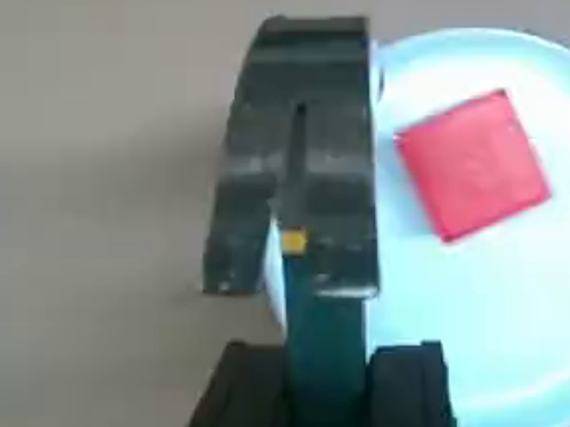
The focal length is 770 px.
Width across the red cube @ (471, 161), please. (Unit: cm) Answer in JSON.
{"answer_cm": 4.7}
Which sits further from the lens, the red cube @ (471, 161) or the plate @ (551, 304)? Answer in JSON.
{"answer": "plate"}
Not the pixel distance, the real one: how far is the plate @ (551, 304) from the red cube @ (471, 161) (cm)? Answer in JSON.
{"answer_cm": 9.1}
